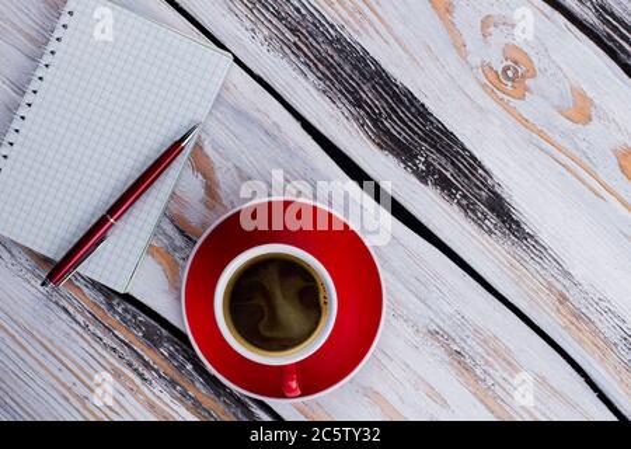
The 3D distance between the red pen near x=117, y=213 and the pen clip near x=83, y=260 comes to 0.037m.
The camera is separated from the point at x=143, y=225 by 0.589m.
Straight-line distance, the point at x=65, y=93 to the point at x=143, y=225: 0.097m.
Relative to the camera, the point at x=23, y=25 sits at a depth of 0.591m.
